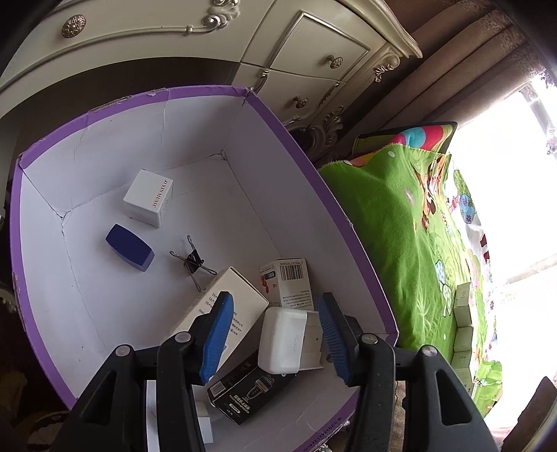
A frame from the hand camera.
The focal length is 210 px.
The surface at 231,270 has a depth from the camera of 0.185m.
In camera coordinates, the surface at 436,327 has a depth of 0.220m.
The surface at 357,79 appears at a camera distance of 0.355m.
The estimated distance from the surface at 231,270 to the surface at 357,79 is 0.480m.
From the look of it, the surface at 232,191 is 0.268m from the camera.
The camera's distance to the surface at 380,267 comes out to 0.198m.
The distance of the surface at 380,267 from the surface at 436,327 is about 0.153m.
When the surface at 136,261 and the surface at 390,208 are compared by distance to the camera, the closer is the surface at 136,261.
